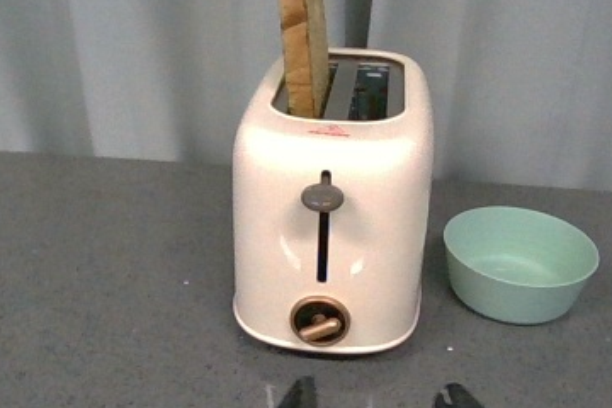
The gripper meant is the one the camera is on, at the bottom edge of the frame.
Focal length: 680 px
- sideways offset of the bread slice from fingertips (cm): left: 1.3
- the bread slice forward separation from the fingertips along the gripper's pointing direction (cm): 36.7
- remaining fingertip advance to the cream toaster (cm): 27.3
